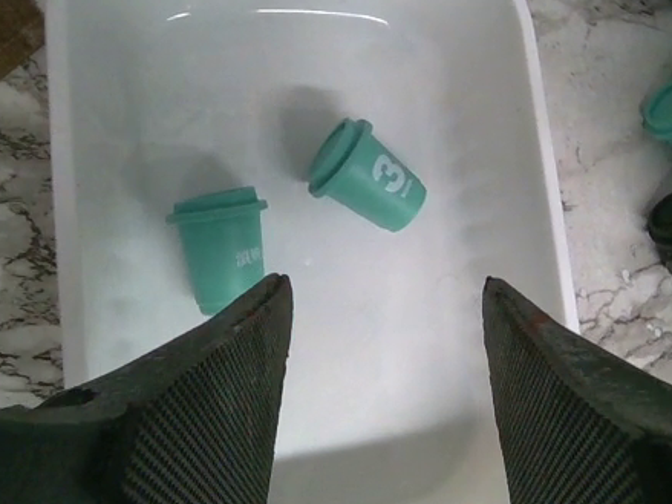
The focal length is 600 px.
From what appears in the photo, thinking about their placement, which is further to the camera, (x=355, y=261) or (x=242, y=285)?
(x=355, y=261)

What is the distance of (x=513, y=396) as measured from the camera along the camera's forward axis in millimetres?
113

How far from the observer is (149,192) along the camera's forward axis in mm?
241

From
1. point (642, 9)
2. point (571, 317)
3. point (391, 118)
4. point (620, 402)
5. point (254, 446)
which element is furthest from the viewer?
point (642, 9)

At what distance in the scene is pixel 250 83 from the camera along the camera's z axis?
251 mm

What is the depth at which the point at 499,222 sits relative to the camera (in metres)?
0.24

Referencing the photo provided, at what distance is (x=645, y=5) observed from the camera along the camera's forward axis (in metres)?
0.30

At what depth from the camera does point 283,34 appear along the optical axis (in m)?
0.25

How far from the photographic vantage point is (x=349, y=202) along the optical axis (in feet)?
0.76

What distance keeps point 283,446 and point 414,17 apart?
0.620ft

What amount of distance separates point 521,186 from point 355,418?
0.12 metres

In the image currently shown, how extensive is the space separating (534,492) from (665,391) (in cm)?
3.1

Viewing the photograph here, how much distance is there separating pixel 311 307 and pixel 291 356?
0.02 m

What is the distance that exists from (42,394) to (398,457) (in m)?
0.14

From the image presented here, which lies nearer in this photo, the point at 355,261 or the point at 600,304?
the point at 355,261

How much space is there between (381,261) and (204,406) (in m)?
0.18

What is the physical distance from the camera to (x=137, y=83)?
0.796 feet

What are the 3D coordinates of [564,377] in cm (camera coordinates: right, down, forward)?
(3.2, 1.8, 8.3)

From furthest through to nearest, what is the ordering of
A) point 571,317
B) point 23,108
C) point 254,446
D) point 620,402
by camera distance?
point 23,108 → point 571,317 → point 254,446 → point 620,402

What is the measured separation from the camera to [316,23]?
10.10 inches

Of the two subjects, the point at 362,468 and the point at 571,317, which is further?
the point at 362,468

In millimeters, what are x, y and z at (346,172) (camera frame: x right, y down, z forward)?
(4, -30, 222)

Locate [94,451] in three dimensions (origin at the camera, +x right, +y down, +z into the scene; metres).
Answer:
(-0.022, 0.018, 0.057)
